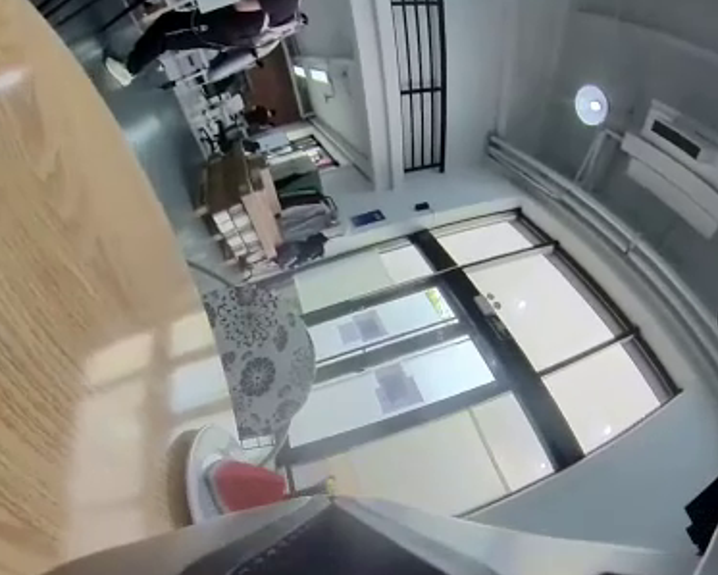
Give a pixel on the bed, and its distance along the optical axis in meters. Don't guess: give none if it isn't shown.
none
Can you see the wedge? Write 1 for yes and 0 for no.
1
